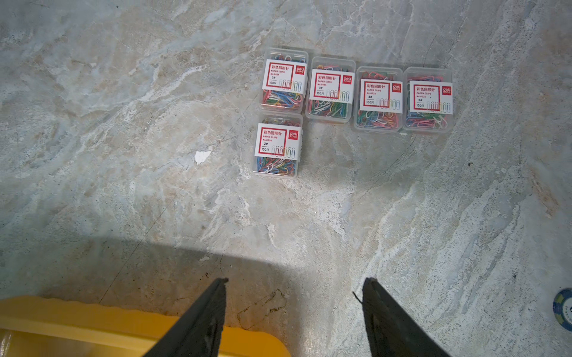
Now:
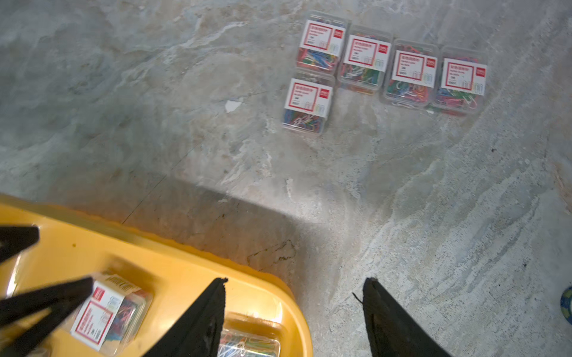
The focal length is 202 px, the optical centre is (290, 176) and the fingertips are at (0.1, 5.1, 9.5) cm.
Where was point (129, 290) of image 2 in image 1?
out of view
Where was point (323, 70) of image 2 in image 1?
[289, 109]
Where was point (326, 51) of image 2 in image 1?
[290, 89]
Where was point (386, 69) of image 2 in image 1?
[353, 100]
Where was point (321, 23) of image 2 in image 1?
[282, 61]
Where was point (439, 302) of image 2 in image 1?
[437, 329]
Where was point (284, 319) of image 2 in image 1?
out of view
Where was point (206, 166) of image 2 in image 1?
[182, 224]
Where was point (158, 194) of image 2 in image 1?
[135, 262]
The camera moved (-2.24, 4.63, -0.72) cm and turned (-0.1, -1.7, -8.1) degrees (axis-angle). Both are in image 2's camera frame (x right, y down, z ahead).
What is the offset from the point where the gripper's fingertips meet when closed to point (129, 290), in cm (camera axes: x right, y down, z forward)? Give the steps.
Match in image 1: out of view, so can't triangulate
Estimated depth ≈ 20.6 cm
Right of the camera ≈ -16.5 cm
Down from the camera ≈ 10.9 cm
From the fingertips = (right, down, depth) - fingertips = (-16.5, 10.9, 20.6) - (0.1, 5.1, 9.5) = (-16.6, 5.8, 11.1) cm
Between the fingers? no
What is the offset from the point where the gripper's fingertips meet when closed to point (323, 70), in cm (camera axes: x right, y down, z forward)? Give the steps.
Match in image 1: (289, 109)
Lens distortion: small, but non-square pixels can throw off triangulation
Estimated depth ≈ 23.9 cm
Right of the camera ≈ 3.9 cm
Down from the camera ≈ -11.7 cm
From the fingertips = (right, down, depth) - fingertips = (3.9, -11.7, 23.9) - (0.1, 5.1, 9.5) = (3.8, -16.8, 14.4) cm
Between the fingers? no
